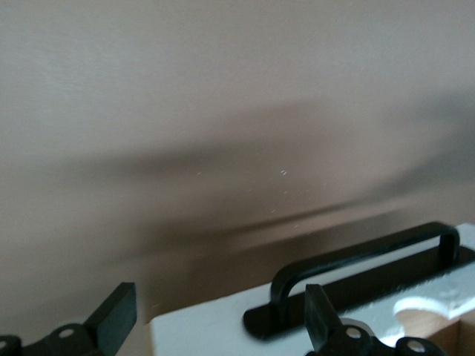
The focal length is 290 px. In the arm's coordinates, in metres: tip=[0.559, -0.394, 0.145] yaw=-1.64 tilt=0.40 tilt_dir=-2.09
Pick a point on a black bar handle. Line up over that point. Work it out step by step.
Black bar handle: pixel (302, 270)
Where the gripper would land: (177, 205)
Error right in the image ≈ 0.067 m
Error up in the image ≈ -0.015 m
Image right, in the arm's axes = (cos(yaw), sin(yaw)) = (cos(-1.64), sin(-1.64)) = (-0.069, -0.998)
Image up, in the arm's axes = (-sin(yaw), cos(yaw)) = (0.998, -0.069)
Move = error right × image right + error up × image up = 0.067 × (-0.069, -0.998) + (-0.015) × (0.998, -0.069) = (-0.020, -0.066) m
Target = tip + move = (0.559, -0.394) + (-0.020, -0.066) = (0.539, -0.460) m
Length of the move = √((-0.020)² + (-0.066)²) = 0.069 m
Already lined up (within 0.02 m)? 0.069 ≥ 0.02, so no
